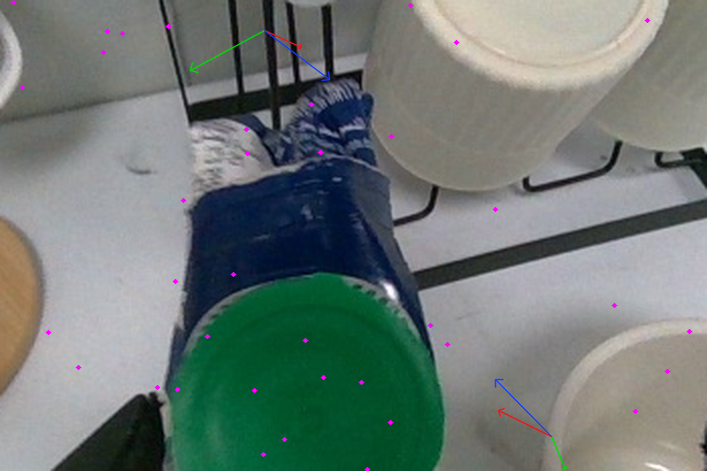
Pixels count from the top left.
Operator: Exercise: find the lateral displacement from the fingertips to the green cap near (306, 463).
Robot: Left 1.3 centimeters
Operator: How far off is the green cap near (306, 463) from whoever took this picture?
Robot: Approximately 8.2 centimeters
